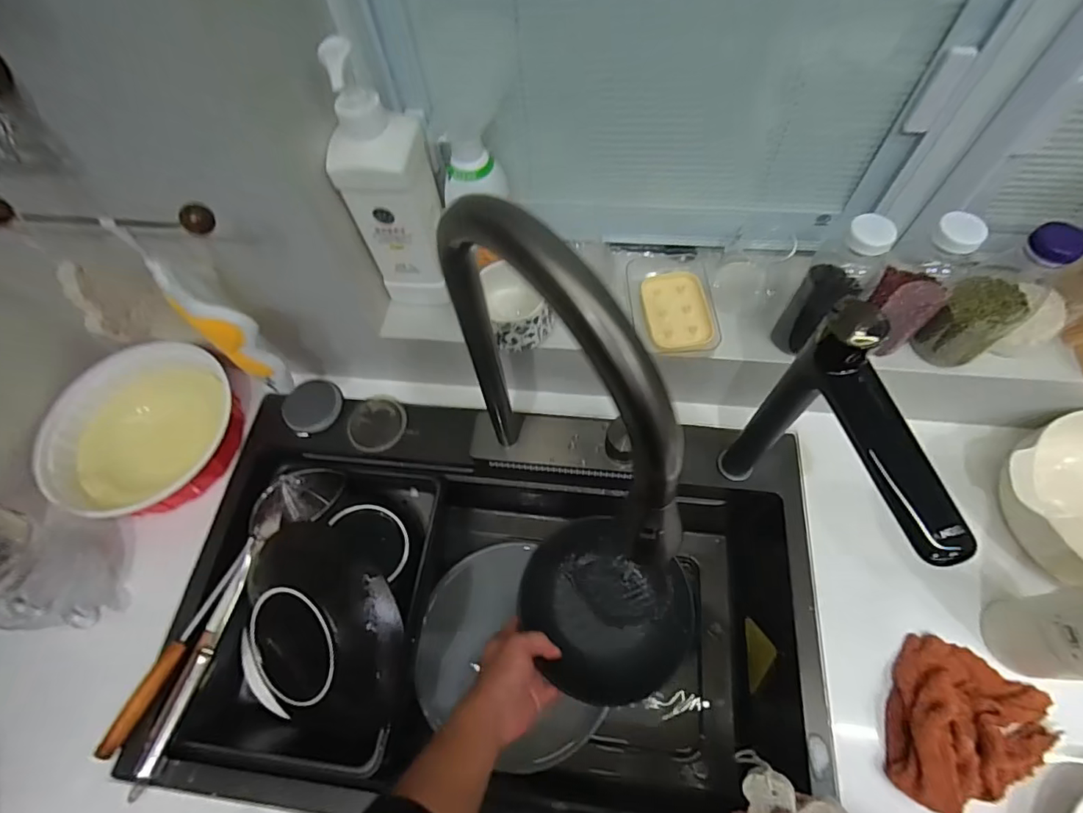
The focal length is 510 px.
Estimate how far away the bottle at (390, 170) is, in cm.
52.4
